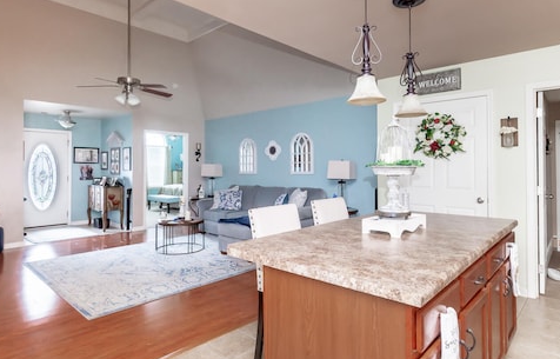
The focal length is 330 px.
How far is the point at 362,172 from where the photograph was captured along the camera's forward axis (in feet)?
17.9

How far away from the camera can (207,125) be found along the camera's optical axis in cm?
812

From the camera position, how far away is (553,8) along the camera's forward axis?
2450 mm

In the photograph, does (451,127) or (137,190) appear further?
(137,190)

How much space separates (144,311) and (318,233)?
80.3 inches

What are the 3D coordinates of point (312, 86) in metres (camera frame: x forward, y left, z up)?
(5.82, -0.57, 1.68)

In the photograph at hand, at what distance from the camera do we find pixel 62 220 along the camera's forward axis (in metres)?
7.22

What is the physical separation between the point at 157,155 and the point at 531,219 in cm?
963

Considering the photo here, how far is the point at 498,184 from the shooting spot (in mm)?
3554

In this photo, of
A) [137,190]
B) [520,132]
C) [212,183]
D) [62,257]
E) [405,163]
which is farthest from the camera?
[212,183]

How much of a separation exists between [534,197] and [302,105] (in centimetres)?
390

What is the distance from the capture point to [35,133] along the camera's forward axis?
22.0 feet

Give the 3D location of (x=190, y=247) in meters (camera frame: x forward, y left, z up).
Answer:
(5.32, 1.47, -1.10)

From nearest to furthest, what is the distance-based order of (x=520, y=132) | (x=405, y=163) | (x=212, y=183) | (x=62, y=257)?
1. (x=405, y=163)
2. (x=520, y=132)
3. (x=62, y=257)
4. (x=212, y=183)

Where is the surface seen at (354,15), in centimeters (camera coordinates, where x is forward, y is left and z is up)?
(250, -57, 127)

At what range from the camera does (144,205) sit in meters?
6.86

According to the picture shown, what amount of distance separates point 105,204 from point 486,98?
681cm

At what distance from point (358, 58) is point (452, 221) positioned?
6.43ft

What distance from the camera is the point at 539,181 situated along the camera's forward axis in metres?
3.47

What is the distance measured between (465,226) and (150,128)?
6377 mm

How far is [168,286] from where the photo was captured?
141 inches

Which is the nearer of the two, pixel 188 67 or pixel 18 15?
pixel 18 15

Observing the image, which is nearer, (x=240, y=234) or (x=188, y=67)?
(x=240, y=234)
